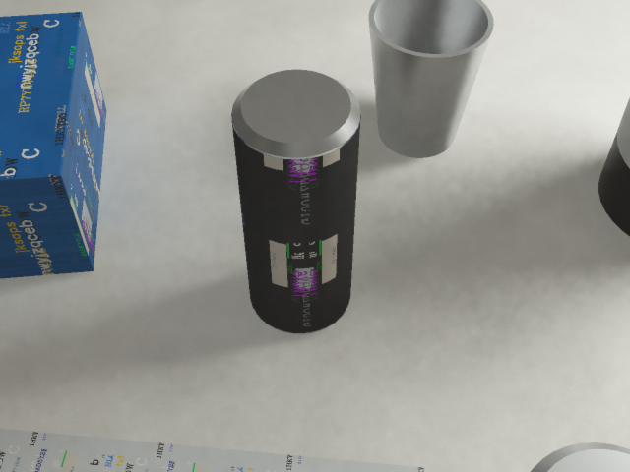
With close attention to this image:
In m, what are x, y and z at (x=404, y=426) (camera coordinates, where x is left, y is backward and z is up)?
(-0.042, -0.396, -0.090)

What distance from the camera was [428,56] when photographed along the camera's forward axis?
438 mm

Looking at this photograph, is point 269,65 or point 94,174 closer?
point 94,174

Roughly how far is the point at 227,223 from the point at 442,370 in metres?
0.15

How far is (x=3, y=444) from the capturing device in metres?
0.39

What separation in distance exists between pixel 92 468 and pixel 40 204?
0.13 meters

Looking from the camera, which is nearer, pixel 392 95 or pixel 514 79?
pixel 392 95

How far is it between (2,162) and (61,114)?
0.132 feet

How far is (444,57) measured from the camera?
17.25 inches

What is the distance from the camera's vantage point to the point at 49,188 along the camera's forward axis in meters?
0.40

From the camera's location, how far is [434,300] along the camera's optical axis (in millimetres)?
442

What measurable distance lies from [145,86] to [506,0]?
0.27 metres

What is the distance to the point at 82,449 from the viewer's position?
15.26 inches

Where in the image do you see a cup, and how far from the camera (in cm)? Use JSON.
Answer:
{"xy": [423, 81], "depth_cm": 45.3}

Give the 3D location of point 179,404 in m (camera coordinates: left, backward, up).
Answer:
(0.065, -0.403, -0.081)

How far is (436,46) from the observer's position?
1.656 ft

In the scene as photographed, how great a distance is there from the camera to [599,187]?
0.49m

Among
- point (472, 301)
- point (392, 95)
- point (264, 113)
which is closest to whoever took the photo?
point (264, 113)
